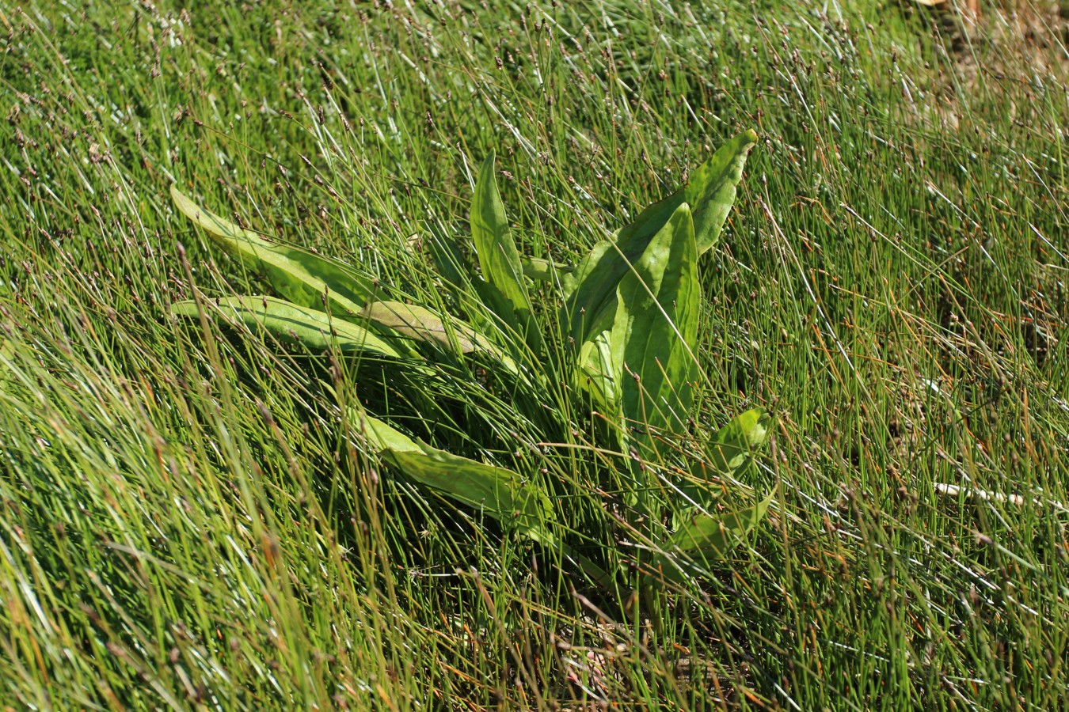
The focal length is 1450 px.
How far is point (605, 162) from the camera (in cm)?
102.6
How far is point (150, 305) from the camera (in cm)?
92.1
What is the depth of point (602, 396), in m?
0.787
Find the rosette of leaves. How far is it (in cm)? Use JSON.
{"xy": [530, 354], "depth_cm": 79.3}
